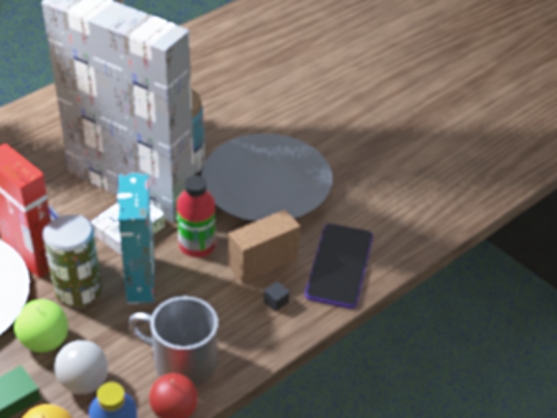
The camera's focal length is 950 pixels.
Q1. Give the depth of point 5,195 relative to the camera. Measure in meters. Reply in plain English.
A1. I'd say 1.24 m.

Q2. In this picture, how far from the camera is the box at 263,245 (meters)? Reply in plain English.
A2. Depth: 1.30 m.

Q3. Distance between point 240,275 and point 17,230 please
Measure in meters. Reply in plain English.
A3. Just about 0.32 m.

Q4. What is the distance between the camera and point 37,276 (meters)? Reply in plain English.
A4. Close to 1.32 m.

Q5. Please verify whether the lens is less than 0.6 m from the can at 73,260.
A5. no

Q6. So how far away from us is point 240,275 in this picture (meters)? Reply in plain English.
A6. About 1.32 m from the camera.

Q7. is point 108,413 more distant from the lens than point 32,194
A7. no

